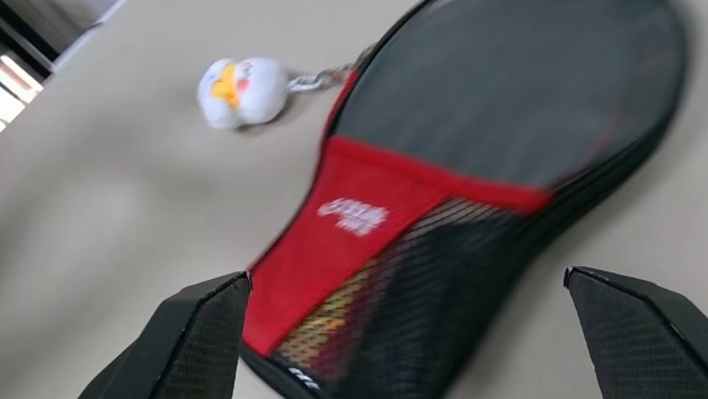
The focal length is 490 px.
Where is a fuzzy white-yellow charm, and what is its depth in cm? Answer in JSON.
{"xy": [243, 90], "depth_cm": 32.1}
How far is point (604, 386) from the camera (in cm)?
9.2
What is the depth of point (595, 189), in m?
0.195
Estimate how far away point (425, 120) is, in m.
0.252
